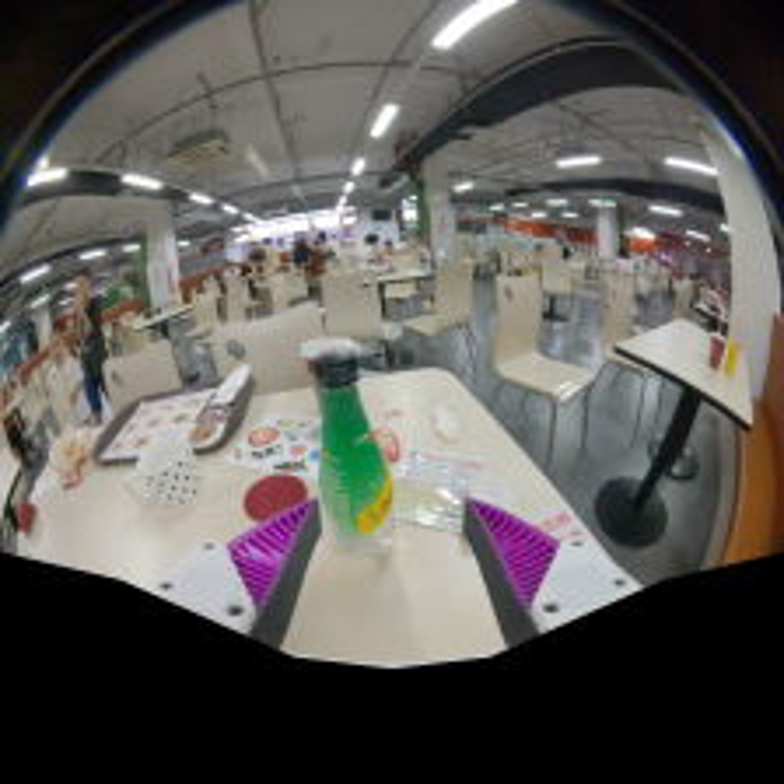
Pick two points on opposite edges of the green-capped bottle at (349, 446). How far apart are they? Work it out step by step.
Real size ≈ 3.8 cm
Edge pixels: (322, 450), (377, 443)
Size in pixels = √((377 − 322)² + (450 − 443)²) = 55 px
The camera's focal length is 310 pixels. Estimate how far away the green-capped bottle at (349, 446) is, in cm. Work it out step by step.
Depth = focal length × real size / size in pixels = 310 × 3.8 / 55 = 21.4 cm
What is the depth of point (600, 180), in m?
4.20
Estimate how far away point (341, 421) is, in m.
0.19
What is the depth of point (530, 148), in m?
3.92
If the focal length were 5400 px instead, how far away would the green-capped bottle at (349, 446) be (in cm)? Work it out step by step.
Depth = focal length × real size / size in pixels = 5400 × 3.8 / 55 = 373.1 cm
